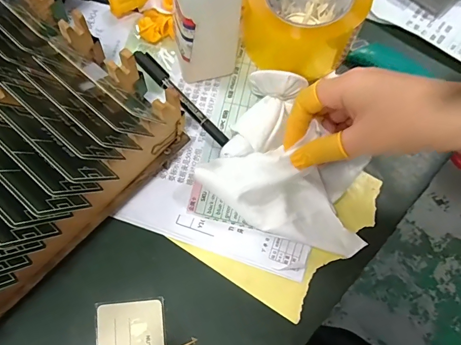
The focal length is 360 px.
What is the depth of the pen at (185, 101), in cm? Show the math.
Edges: (135, 51), (226, 142)
Physical size across the line of sight ≈ 12.6 cm
Size in the image = √((226 − 135)² + (142 − 51)²) = 129 px
Depth = focal length × physical size ÷ size in the image = 360 × 12.6 ÷ 129 = 35.2 cm
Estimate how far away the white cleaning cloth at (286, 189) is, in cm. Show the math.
Edges: (198, 165), (353, 255)
Physical size across the line of sight ≈ 15.5 cm
Size in the image = √((353 − 198)² + (255 − 165)²) = 179 px
Depth = focal length × physical size ÷ size in the image = 360 × 15.5 ÷ 179 = 31.2 cm
